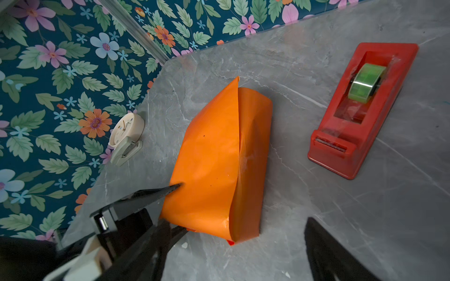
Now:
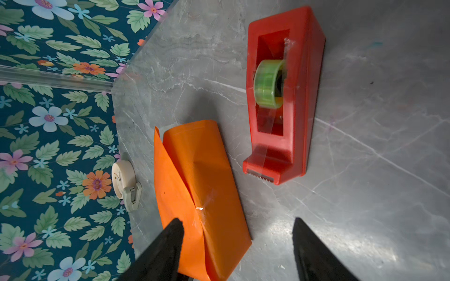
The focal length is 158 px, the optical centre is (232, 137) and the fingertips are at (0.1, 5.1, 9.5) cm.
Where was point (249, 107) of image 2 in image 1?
[335, 95]
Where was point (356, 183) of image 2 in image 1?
[404, 202]
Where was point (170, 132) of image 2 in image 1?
[243, 89]
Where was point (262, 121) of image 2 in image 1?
[338, 114]
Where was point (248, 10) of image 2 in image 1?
[337, 52]
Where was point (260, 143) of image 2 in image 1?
[332, 127]
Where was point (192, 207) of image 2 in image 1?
[233, 154]
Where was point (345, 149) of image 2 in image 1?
[400, 170]
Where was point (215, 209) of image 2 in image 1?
[251, 171]
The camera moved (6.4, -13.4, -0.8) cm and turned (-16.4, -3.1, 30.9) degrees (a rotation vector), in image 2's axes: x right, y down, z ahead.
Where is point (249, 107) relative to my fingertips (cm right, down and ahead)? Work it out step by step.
Match in image 1: (335, 95)
Lens distortion: small
Without the rotation = (335, 95) rotated by (16.4, 3.1, -30.9) degrees = (310, -24)
Disparity in y = -24 - 107 = -131 px
Pixels from centre = -24 - 137 = -161 px
Depth = (focal length * move down - pixels from centre * move ahead) / disparity = (158 * (-13.4) - (-161) * (-0.8)) / (-131) = (-2117.2 - 128.8) / (-131) = -2246 / (-131) = 17.1 cm
Right of the camera ~ 1.9 cm
Down from the camera ~ -3.0 cm
Offset = (right, down, depth) - fingertips = (1.9, -3.0, 17.1) - (0.1, 5.1, 9.5) = (1.8, -8.1, 7.6) cm
Would the fingertips close on that exact spot? no
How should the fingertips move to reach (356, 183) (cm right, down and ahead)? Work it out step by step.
Match in image 1: (404, 202)
Lens distortion: small
Without the rotation = (404, 202) rotated by (16.4, 3.1, -30.9) degrees = (423, 54)
Disparity in y = 54 - 183 = -129 px
Pixels from centre = 54 - 137 = -83 px
Depth = (focal length * move down - pixels from centre * move ahead) / disparity = (158 * (-13.4) - (-83) * (-0.8)) / (-129) = (-2117.2 - 66.4) / (-129) = -2183.6 / (-129) = 16.9 cm
Right of the camera ~ 13.3 cm
Down from the camera ~ 4.7 cm
Offset = (right, down, depth) - fingertips = (13.3, 4.7, 16.9) - (0.1, 5.1, 9.5) = (13.2, -0.4, 7.4) cm
Would the fingertips close on that exact spot? no
